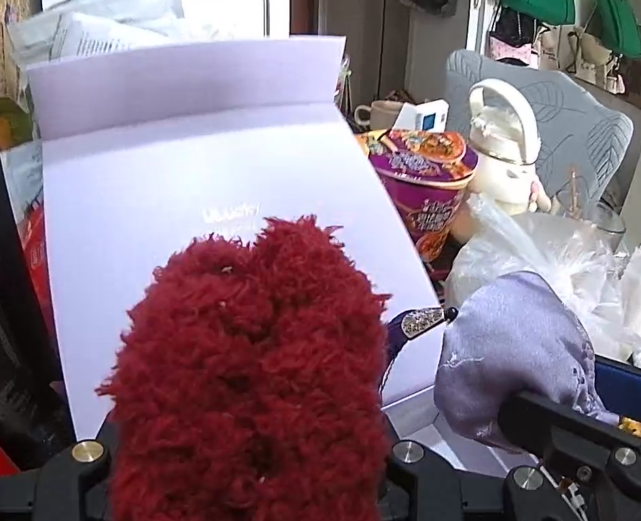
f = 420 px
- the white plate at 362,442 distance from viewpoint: not in this picture
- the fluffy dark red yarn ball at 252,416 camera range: 55 millimetres
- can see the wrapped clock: no
